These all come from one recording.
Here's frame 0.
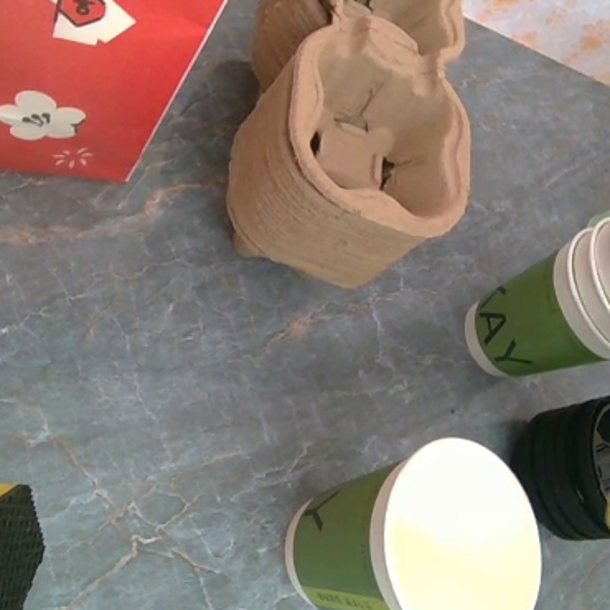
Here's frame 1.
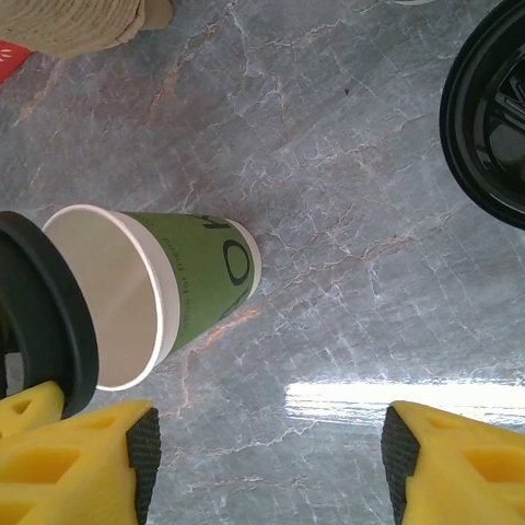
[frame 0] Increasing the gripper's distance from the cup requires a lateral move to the left.
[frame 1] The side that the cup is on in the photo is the left.
